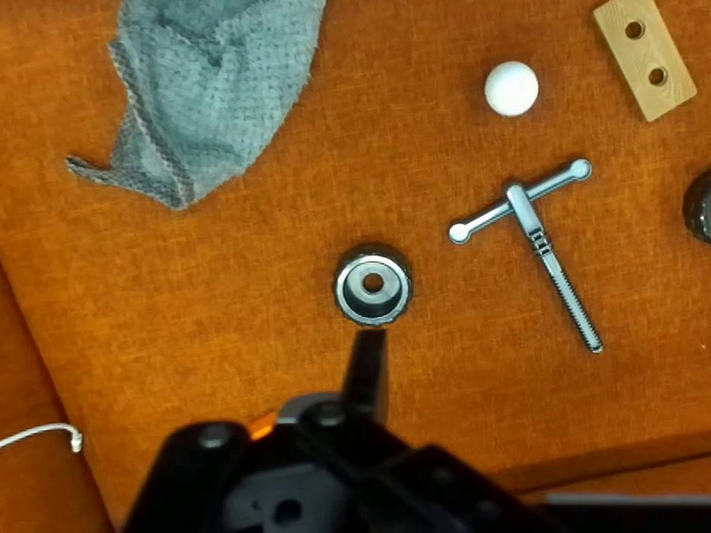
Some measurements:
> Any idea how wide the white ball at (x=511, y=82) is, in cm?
roughly 3.5 centimetres
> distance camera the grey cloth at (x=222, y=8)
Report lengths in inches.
I'd estimate 17.2 inches.
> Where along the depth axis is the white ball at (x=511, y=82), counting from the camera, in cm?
Approximately 44.0 centimetres.
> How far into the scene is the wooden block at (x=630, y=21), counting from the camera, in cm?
Maybe 45.1 centimetres.
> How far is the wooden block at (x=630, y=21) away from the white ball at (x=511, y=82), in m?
Close to 0.095 metres.
